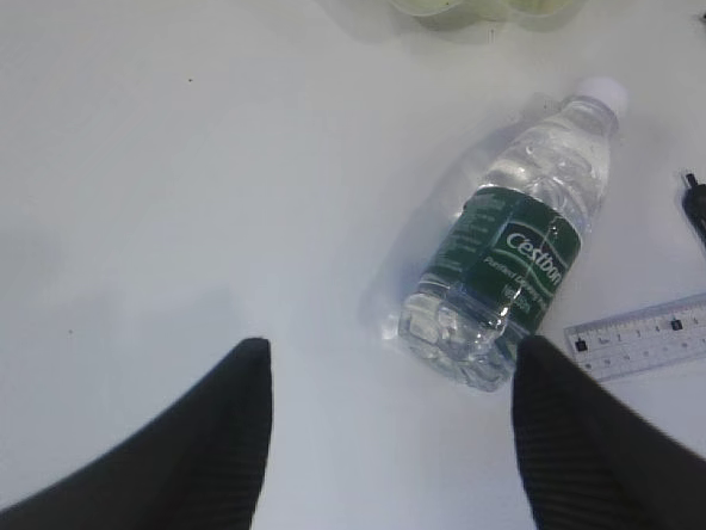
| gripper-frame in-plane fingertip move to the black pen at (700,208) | right by 17.4 cm; down by 3.8 cm |
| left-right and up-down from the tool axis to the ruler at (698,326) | right by 16.2 cm; down by 8.9 cm |
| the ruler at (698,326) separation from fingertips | 25.1 cm |
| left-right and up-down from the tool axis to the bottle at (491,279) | right by 4.6 cm; down by 4.5 cm |
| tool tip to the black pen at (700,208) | 27.7 cm |
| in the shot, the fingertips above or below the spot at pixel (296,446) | above |
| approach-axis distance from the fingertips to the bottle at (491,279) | 13.5 cm |
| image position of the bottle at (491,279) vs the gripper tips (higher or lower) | higher |
